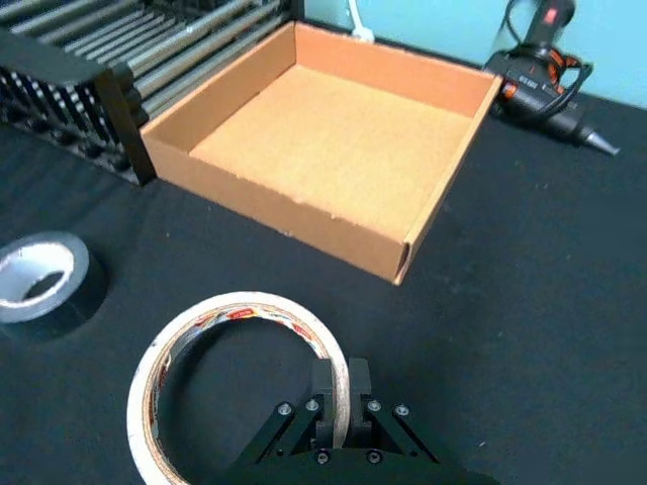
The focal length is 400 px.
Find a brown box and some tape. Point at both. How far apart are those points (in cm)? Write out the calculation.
Brown box: pixel (331, 136), depth ~ 32.5 cm
Tape: pixel (55, 288), depth ~ 20.8 cm
Difference in the image plane ~ 18.5 cm
Depth difference = 32.5 - 20.8 = 11.7 cm
Distance = sqrt(difference in the image plane**2 + depth difference**2) = sqrt(18.5**2 + 11.7**2) = 21.9 cm
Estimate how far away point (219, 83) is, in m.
0.32
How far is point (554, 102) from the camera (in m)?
0.31
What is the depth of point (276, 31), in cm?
36.3
